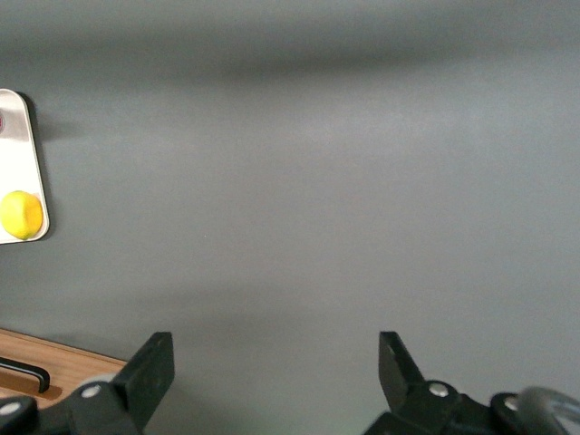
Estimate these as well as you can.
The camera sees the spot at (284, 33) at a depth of 57.2 centimetres.
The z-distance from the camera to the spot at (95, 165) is 60.2 centimetres.
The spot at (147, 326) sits 65.3 centimetres from the camera.
